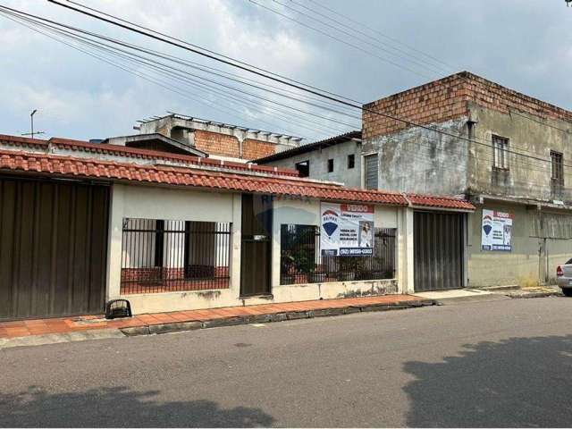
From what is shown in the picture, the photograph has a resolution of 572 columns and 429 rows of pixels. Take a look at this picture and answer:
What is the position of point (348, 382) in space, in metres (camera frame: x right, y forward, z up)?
(0.69, 5.09, -1.88)

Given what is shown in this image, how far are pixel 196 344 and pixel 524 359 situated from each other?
4786mm

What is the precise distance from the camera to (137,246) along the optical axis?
970cm

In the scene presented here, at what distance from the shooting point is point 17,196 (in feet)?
27.2

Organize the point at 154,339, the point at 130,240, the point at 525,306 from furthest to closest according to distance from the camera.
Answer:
the point at 525,306, the point at 130,240, the point at 154,339

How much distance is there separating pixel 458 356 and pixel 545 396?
1.69 m

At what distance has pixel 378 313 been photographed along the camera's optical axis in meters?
11.1

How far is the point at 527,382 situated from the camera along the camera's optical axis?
520 centimetres

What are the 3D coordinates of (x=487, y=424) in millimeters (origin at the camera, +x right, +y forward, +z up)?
(1745, 3949, -1822)

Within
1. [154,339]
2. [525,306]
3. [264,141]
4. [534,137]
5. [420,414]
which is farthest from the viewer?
[264,141]

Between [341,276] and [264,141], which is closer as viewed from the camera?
[341,276]

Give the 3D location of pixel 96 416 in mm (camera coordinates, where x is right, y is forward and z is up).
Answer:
(-1688, 4055, -1791)

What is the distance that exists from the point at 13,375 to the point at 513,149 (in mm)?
18364

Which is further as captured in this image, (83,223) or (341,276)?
(341,276)

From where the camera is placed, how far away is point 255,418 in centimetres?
401

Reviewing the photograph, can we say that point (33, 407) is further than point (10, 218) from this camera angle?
No

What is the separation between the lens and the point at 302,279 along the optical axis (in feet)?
39.0

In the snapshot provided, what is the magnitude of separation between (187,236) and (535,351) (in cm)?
709

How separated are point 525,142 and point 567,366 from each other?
49.1 ft

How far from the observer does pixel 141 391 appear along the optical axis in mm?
4734

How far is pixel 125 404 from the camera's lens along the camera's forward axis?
4.36 m

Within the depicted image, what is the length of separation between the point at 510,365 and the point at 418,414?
2.48 m

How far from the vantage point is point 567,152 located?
20.7 metres
